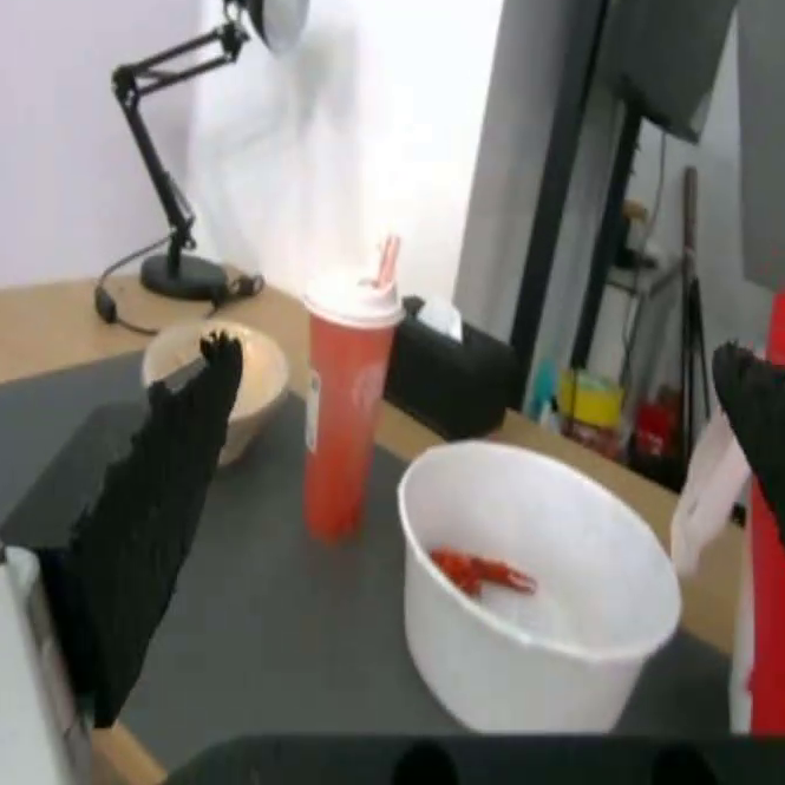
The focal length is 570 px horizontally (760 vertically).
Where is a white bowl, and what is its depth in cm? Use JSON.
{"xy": [551, 659], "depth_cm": 36.9}
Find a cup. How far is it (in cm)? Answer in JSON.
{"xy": [355, 314], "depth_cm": 49.5}
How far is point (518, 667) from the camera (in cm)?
37.9
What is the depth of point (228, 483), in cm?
59.1
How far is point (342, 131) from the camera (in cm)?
106.3
